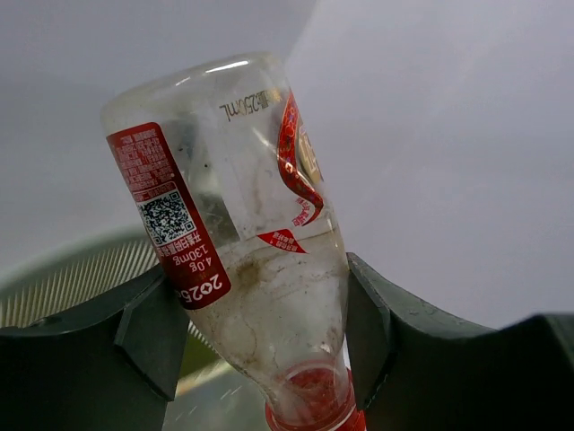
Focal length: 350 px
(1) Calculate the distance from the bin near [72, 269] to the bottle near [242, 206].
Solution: My estimate is 25.8cm.
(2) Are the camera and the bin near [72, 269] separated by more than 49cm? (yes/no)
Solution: No
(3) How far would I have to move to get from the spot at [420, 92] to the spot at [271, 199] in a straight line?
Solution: I'd say 48.0cm.
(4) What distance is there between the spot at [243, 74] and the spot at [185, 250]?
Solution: Best guess: 5.5cm.
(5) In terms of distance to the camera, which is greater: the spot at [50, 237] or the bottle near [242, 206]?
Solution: The spot at [50, 237], by depth.
